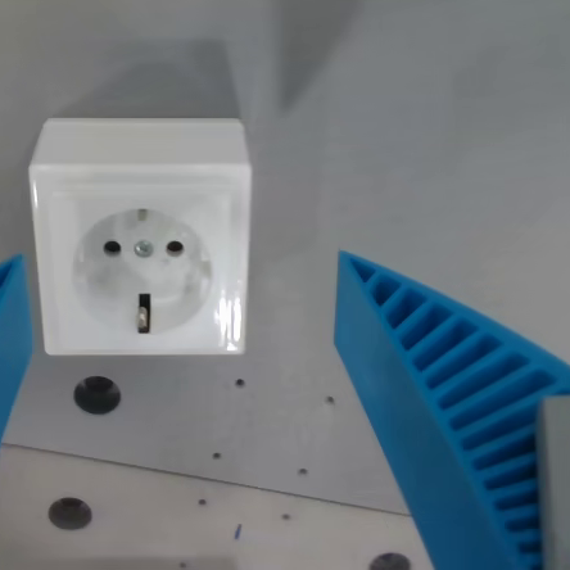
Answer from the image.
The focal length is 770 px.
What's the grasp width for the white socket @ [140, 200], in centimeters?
6.0
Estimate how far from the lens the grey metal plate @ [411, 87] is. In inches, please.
9.8
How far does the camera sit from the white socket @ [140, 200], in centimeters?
21.3
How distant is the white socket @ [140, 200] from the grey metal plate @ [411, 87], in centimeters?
9.9
